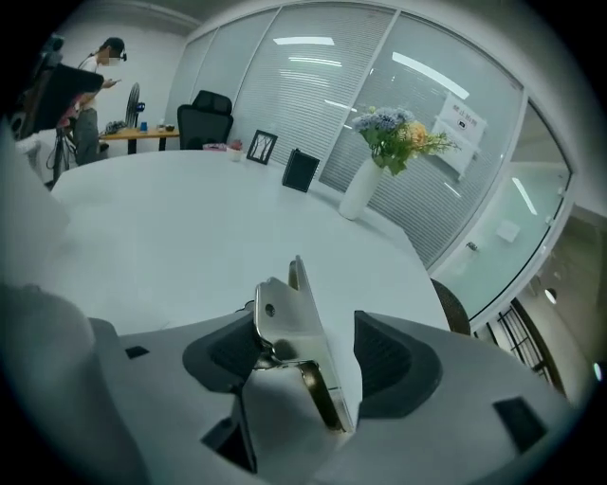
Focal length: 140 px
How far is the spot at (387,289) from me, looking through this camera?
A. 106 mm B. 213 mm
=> B. 213 mm
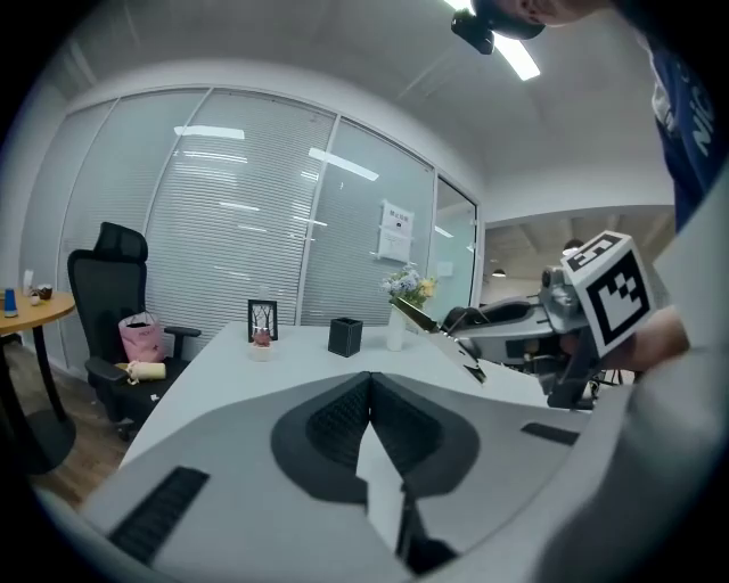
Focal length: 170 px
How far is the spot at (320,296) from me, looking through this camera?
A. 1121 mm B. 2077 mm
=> A. 1121 mm
